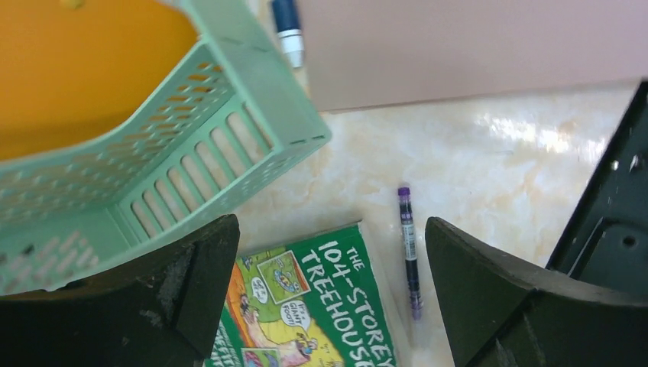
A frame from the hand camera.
[request] If you measured straight from the point at (589, 257) to the point at (497, 37) with a ruler, what would you get? Measure in cm. Number only.
[reply] 16.3
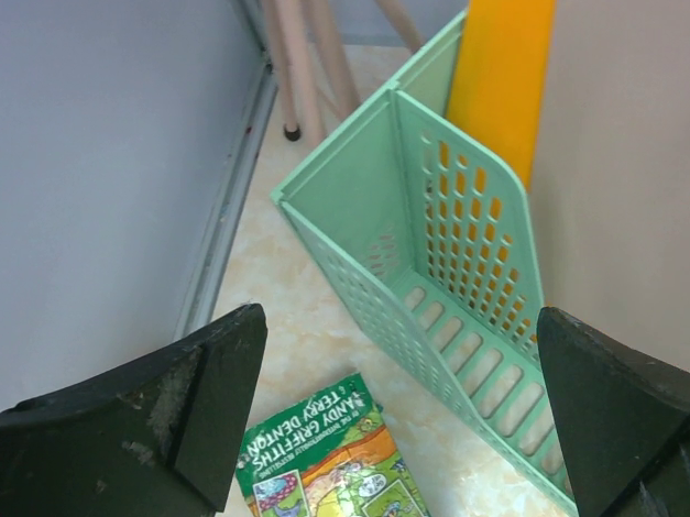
[request] If you measured straight from the point at (206, 480) to the point at (402, 152) with a ruler, what would you get? Measure in cm. Number only.
[reply] 21.6
